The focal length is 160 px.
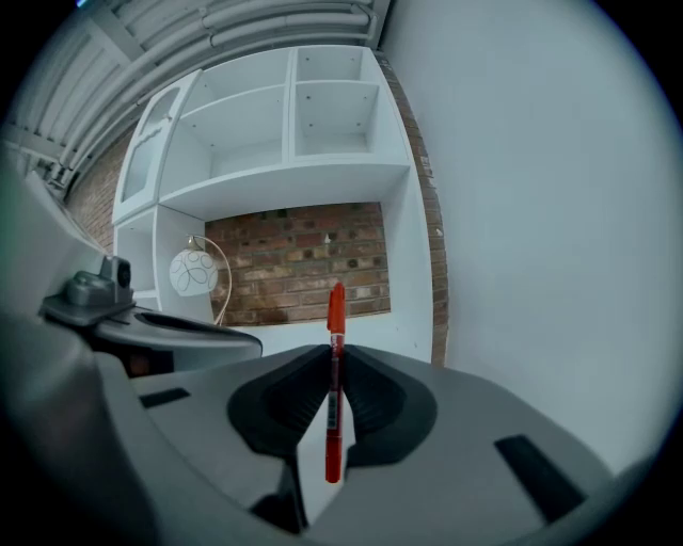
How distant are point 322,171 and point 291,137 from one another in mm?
118

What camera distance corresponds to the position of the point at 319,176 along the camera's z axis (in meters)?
0.370

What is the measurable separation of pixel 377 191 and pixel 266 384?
54.8cm

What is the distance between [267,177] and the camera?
1.106 ft

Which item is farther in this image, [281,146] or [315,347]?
[281,146]

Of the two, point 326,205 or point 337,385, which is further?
point 326,205

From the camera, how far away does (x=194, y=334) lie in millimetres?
71

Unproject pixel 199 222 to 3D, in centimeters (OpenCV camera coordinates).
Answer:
(-52.9, -16.7, 48.3)

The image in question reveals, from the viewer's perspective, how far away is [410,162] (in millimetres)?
340

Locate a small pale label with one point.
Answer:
(332, 406)

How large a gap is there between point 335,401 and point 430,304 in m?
0.336

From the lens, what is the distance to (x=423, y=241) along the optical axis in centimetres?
35.1

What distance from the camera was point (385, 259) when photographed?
0.653 meters

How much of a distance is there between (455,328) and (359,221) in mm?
658

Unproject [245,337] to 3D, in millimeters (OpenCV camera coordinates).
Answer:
(-69, 53, 104)

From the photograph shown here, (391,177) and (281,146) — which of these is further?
(281,146)

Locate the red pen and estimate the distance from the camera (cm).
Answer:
(334, 315), 12.4 cm

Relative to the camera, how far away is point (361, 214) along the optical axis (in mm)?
641

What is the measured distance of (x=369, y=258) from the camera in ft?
2.125
